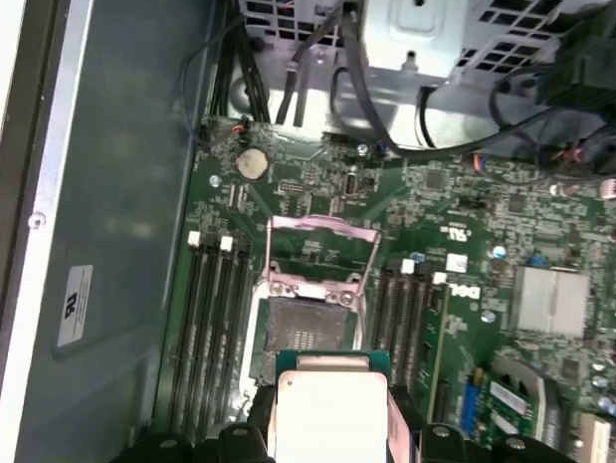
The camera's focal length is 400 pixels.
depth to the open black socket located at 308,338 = 10.2 inches.
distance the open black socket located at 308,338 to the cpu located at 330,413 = 4.4 inches.
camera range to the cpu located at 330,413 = 5.8 inches.
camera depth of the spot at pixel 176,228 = 10.1 inches.
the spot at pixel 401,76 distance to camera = 7.6 inches.
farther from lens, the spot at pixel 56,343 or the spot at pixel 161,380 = The spot at pixel 161,380.
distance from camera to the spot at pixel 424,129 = 10.8 inches.
